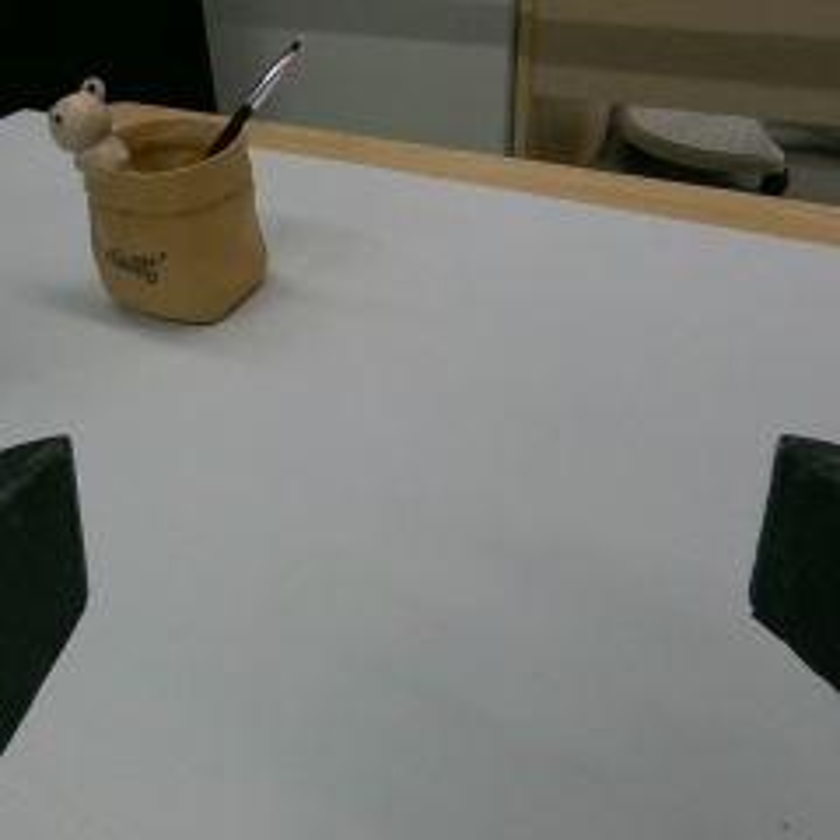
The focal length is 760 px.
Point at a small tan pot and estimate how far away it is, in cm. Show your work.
Location: (173, 204)
Edge pixels: (91, 231), (254, 213)
Size in pixels = sqrt((254 - 91)^2 + (231 - 213)^2) = 164 px
Physical size: about 7.6 cm
Distance = focal length * physical size / size in pixels = 760 * 7.6 / 164 = 35.2 cm
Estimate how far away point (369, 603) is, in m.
0.23
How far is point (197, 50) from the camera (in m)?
1.53
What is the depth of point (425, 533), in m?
0.26
